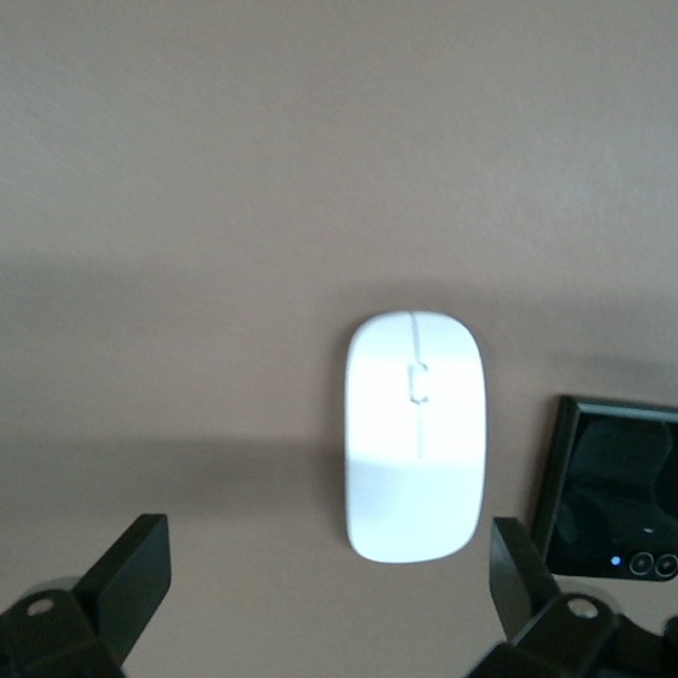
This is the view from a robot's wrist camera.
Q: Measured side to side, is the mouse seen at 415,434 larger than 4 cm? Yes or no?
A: yes
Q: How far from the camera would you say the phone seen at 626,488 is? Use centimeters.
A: 24.5 cm
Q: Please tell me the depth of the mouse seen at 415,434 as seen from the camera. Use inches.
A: 8.5 in
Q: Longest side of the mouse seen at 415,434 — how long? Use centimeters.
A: 10.8 cm
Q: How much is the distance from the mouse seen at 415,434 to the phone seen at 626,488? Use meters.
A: 0.106 m
